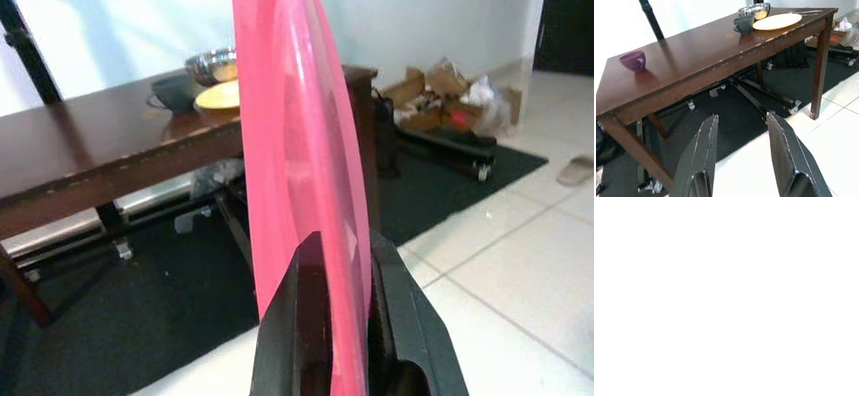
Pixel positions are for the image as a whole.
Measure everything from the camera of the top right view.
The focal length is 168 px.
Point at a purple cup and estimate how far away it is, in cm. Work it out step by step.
Position in the image: (634, 60)
Edges: (624, 66), (645, 59)
Size in the image = √((645 − 624)² + (66 − 59)²) = 22 px
Physical size ≈ 7.5 cm
Depth = focal length × physical size / size in the image = 168 × 7.5 / 22 = 57.3 cm
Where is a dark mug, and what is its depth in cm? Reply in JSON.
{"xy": [742, 24], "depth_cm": 67.3}
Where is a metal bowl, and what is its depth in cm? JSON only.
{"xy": [754, 11], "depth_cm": 78.9}
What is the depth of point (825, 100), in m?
1.180
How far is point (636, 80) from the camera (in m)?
0.550
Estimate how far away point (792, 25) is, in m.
0.651
